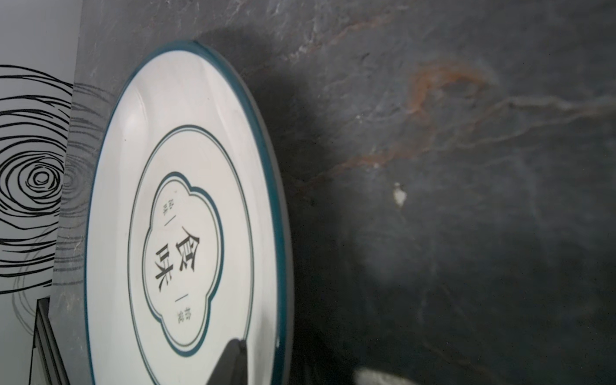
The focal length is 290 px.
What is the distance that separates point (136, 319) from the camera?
0.172 metres

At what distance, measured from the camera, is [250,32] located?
5.12 inches

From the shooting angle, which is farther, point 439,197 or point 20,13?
point 20,13

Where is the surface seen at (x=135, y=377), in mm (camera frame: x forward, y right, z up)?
(165, -103, -103)

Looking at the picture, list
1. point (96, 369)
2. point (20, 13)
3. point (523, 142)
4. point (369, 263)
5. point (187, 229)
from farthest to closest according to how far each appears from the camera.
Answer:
point (20, 13) > point (96, 369) > point (187, 229) > point (369, 263) > point (523, 142)

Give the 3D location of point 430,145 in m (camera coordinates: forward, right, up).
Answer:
(0.081, 0.032, 0.012)

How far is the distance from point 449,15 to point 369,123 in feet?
0.103

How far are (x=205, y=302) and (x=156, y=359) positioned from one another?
2.36 inches

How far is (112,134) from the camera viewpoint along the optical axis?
0.189 m

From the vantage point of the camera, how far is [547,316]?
66 millimetres

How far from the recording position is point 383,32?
9.0 cm

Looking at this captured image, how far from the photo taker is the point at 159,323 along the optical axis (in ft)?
0.511

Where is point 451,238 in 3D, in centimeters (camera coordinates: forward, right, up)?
(7.7, 3.5, -1.0)

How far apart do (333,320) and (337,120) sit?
6.1 centimetres

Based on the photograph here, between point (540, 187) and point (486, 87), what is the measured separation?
24 millimetres

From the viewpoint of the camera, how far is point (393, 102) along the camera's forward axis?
87 mm

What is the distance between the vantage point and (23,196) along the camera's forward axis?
1.296 feet

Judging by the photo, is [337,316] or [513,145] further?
[337,316]

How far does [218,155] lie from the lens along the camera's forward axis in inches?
4.92

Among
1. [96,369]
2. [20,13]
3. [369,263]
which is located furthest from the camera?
[20,13]

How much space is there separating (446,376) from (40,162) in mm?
560

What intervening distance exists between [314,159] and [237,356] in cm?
6.2
